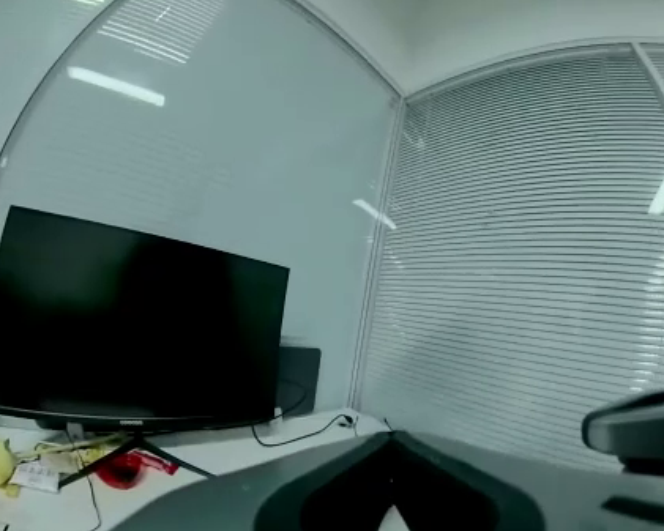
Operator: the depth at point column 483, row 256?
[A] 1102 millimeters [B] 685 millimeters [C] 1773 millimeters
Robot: B
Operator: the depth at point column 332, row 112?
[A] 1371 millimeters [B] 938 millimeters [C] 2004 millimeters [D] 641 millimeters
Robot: B
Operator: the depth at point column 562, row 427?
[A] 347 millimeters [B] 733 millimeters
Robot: A
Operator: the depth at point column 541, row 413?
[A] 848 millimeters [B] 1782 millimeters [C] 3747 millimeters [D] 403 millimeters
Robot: D
